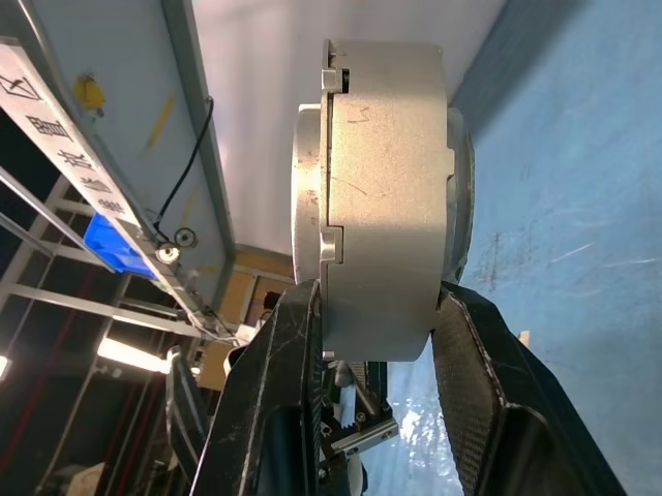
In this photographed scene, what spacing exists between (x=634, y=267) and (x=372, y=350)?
0.203 meters

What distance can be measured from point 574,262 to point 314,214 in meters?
0.257

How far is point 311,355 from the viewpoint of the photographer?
0.071 m

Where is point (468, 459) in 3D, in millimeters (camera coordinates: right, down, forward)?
(25, 37, 71)

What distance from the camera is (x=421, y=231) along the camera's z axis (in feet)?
0.283

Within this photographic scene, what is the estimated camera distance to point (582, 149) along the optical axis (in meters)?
0.312

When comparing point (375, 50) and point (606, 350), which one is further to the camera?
point (606, 350)

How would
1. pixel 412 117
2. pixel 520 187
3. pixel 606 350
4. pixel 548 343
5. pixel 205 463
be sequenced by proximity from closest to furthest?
pixel 205 463 → pixel 412 117 → pixel 606 350 → pixel 548 343 → pixel 520 187

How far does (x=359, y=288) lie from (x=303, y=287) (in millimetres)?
12

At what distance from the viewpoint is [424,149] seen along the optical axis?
8.8cm

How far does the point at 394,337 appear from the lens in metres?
0.097

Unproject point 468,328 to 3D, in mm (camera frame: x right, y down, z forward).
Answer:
(26, 14, 75)

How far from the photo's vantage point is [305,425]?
64mm

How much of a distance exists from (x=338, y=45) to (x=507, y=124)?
44.2cm

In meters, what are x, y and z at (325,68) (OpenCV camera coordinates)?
(0.000, -0.041, 0.092)

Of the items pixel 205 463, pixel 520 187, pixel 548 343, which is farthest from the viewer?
pixel 520 187

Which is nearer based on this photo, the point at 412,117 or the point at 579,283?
the point at 412,117

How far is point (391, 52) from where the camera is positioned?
0.095 metres

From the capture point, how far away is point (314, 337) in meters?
0.075

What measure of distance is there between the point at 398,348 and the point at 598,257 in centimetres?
22.2

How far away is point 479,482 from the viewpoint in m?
0.067

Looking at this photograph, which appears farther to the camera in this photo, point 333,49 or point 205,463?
point 333,49

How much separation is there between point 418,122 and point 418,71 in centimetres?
1.4
